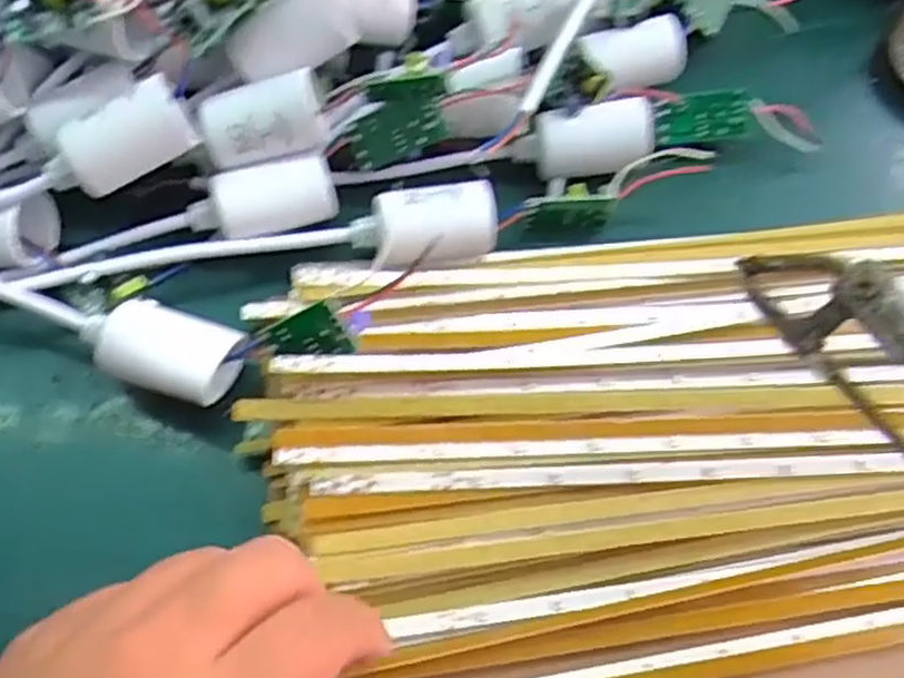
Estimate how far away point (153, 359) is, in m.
0.28
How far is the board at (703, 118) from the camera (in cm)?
34.6
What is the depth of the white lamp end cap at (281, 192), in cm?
31.0
